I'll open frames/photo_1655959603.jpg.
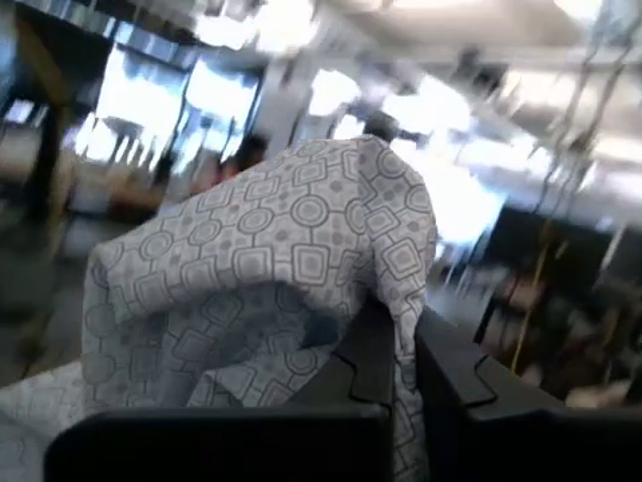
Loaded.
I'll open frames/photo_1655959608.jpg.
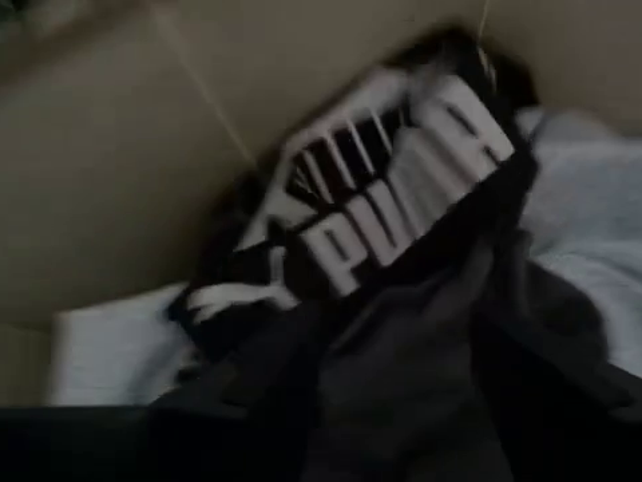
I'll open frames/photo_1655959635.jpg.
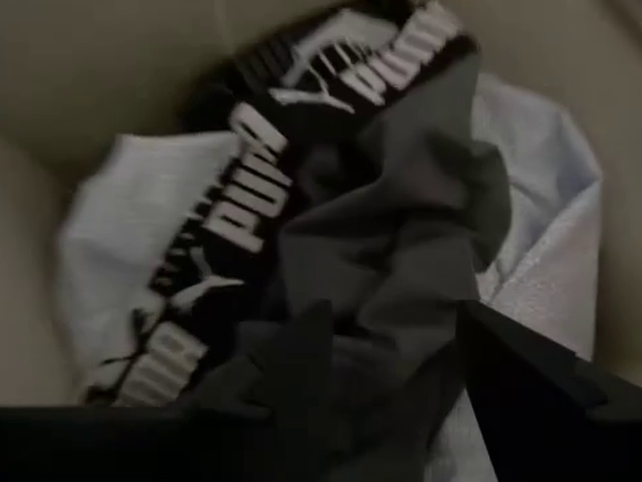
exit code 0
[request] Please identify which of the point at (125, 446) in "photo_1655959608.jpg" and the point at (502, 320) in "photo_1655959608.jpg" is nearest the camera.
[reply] the point at (125, 446) in "photo_1655959608.jpg"
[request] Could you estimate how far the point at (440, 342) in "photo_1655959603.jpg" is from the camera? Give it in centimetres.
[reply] ~7.8 centimetres
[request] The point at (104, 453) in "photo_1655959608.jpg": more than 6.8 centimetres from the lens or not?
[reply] no
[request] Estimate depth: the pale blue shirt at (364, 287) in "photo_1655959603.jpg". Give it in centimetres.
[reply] ~9.8 centimetres
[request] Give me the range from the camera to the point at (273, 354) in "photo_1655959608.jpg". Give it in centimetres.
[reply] ~7.5 centimetres
